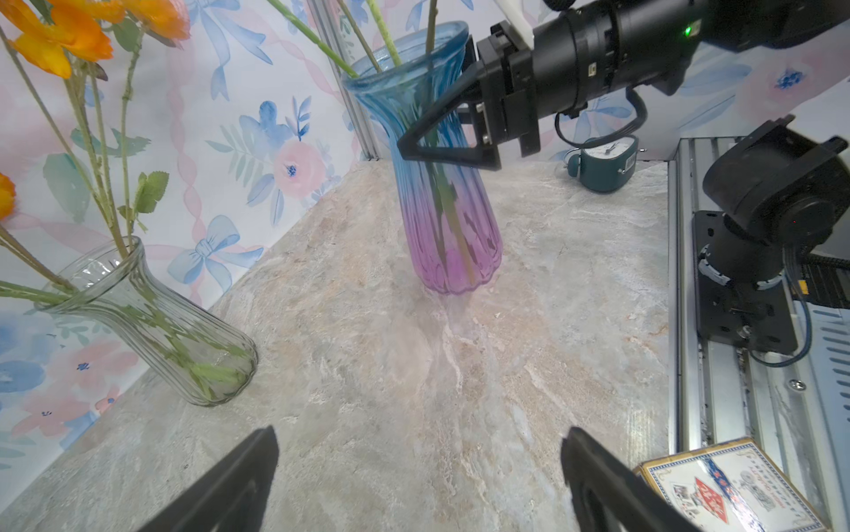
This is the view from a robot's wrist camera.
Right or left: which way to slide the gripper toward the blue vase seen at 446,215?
right

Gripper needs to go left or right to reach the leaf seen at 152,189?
left

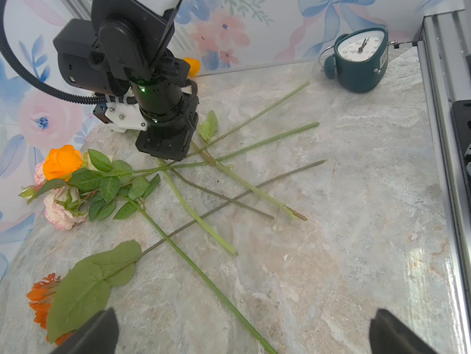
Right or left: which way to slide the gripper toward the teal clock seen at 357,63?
right

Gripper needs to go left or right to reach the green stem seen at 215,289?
left

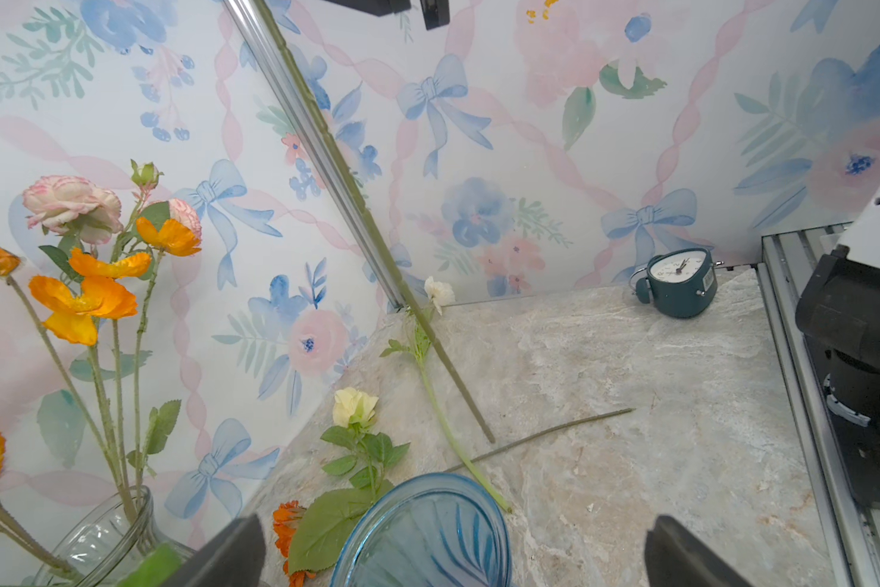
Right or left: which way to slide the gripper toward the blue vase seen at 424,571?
left

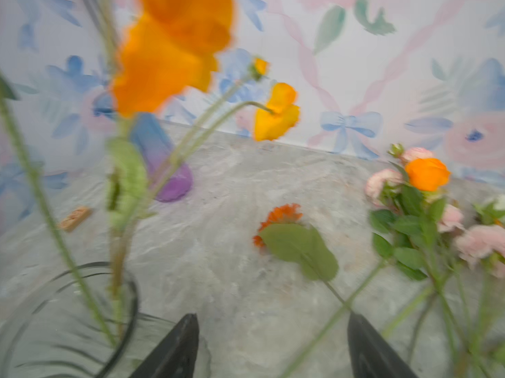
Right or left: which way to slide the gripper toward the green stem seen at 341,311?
right

